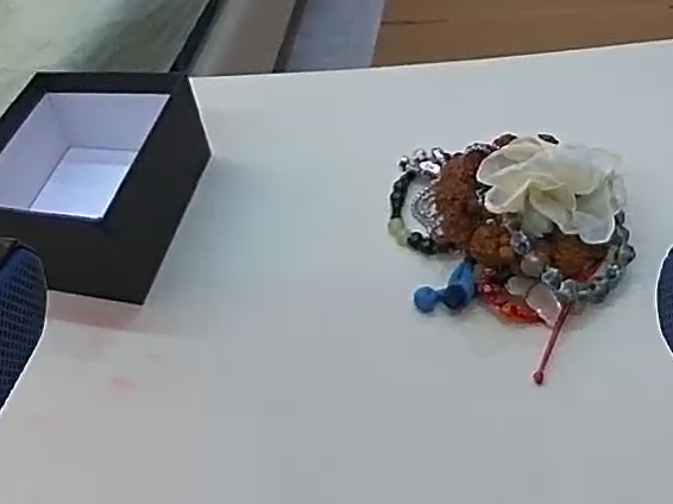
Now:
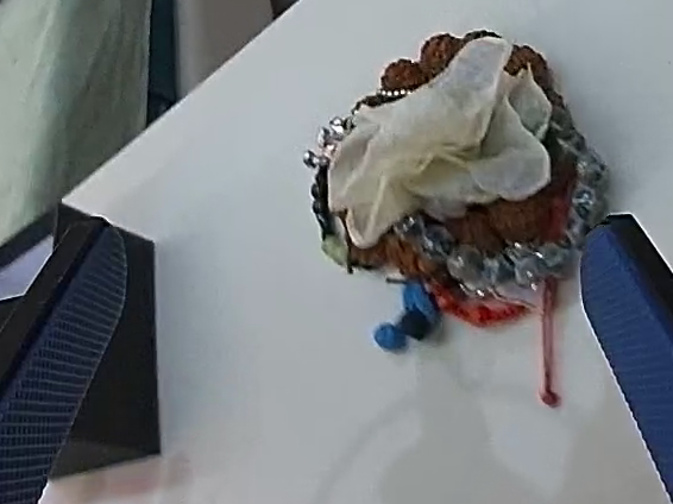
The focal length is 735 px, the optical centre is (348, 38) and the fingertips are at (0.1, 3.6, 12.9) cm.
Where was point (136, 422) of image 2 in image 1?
[138, 261]
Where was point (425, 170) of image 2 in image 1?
[547, 192]
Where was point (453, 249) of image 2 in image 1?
[531, 251]
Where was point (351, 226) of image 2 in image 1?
[483, 200]
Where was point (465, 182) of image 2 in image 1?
[562, 215]
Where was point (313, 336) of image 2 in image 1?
[339, 281]
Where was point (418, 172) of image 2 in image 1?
[544, 190]
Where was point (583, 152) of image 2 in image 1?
[627, 240]
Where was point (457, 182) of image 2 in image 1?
[556, 212]
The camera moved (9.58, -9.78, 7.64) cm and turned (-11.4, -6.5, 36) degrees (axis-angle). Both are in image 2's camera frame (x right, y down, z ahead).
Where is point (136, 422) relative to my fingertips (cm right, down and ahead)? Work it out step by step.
Match in image 1: (138, 261)
Lens distortion: too large to triangulate
Depth by eye ≈ 28.5 cm
Right of the camera ≈ -9.4 cm
Down from the camera ≈ 17.1 cm
Offset = (right, down, depth) − fingertips = (-9.4, 17.1, 28.5) − (0.1, 3.6, 12.9) = (-9.5, 13.5, 15.6) cm
Is that point where the fingertips would close? no
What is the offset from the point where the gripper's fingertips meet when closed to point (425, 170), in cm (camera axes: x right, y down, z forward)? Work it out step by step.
Match in image 1: (547, 192)
Lens distortion: small
Without the rotation = (547, 192) rotated by (11.4, 6.5, -36) degrees = (644, -121)
Parallax in y = -121 − 170 = -291 px
Pixels from centre = -121 − 38 = -159 px
Depth = (focal length × move down − pixels from centre × move ahead) / parallax = (735 × (-9.78) − (-159) × 7.64) / (-291) = (-7188.3 − (-1214.76)) / (-291) = -5973.54 / (-291) = 20.5 cm
Right of the camera = (x − centre x) × depth / focal length = (425 − 348) × 20.5 / 735 = 2.1 cm
Down from the camera = (y − centre y) × depth / focal length = (170 − 38) × 20.5 / 735 = 3.7 cm
Offset = (right, down, depth) − fingertips = (2.1, 3.7, 20.5) − (0.1, 3.6, 12.9) = (2.0, 0.1, 7.6) cm
Is that point where the fingertips would close? no
